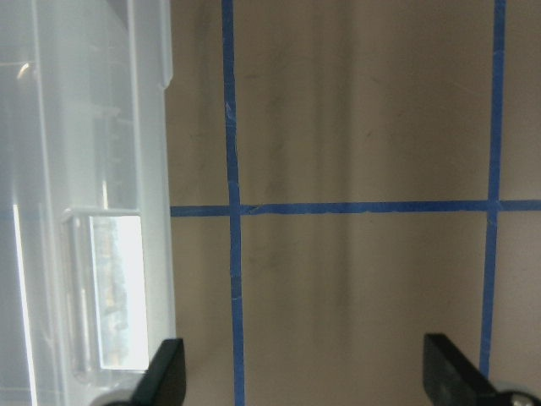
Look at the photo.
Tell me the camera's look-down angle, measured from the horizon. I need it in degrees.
83
